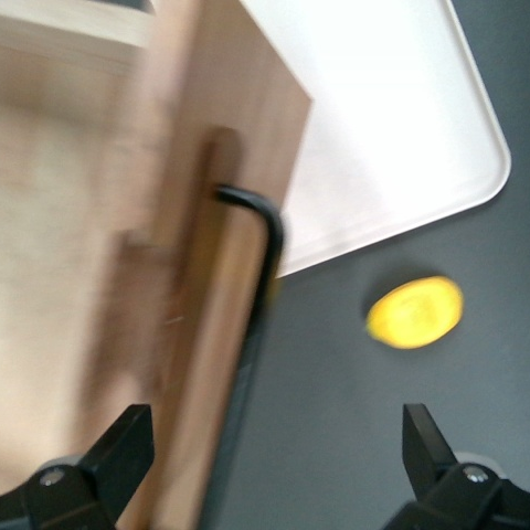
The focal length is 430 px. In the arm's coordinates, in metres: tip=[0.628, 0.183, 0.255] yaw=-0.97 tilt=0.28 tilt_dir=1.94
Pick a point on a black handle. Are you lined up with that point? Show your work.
Black handle: pixel (266, 268)
Where the gripper would land: (368, 301)
Offset right in the picture: about -0.007 m
Offset up in the picture: about 0.051 m
Picture right, in the arm's axes = (cos(yaw), sin(yaw)) = (cos(-0.97), sin(-0.97)) = (0.565, -0.825)
Picture up, in the arm's axes = (-sin(yaw), cos(yaw)) = (0.825, 0.565)
Move = offset right * picture right + offset up * picture up = -0.007 * (0.565, -0.825) + 0.051 * (0.825, 0.565) = (0.038, 0.035) m
New position = tip + move = (0.628, 0.183) + (0.038, 0.035) = (0.666, 0.218) m
Length of the move = sqrt(0.038^2 + 0.035^2) = 0.052 m
Lined up (within 0.02 m)? 0.052 >= 0.02, so no
